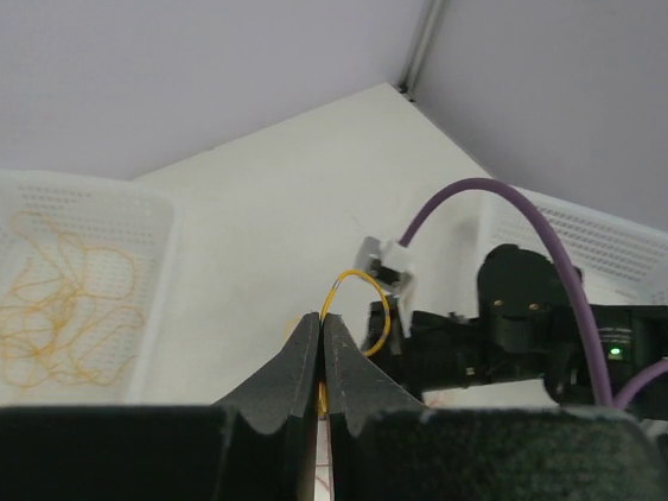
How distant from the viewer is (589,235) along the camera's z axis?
720mm

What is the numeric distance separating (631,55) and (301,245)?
0.539 m

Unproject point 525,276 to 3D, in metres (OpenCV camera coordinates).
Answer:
(0.126, 0.017, 0.316)

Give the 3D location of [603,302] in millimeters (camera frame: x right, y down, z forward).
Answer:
(422, 82, 743)

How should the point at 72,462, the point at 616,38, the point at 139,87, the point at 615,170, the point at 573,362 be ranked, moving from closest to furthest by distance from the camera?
the point at 72,462 < the point at 573,362 < the point at 139,87 < the point at 616,38 < the point at 615,170

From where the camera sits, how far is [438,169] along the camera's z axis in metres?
0.856

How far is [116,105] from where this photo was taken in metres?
0.621

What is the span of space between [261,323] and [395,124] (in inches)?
19.32

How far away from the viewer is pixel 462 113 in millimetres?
952

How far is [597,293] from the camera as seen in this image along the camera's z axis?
0.751 metres

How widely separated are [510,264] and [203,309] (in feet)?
1.404

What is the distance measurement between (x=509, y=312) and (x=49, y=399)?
50.9 cm

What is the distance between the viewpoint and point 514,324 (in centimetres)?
30.6

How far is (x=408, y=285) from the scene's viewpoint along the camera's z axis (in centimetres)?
35.9

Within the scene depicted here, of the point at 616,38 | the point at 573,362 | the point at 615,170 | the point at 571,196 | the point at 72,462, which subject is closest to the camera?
the point at 72,462

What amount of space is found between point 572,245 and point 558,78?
26.8cm

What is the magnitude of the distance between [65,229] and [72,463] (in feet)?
2.269

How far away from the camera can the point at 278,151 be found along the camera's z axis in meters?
0.813

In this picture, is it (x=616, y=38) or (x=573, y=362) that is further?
(x=616, y=38)

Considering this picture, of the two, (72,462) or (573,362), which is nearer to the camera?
(72,462)

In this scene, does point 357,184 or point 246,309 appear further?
point 357,184

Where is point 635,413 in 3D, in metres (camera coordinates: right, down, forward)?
(0.200, 0.108, 0.310)

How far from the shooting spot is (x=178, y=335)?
595mm
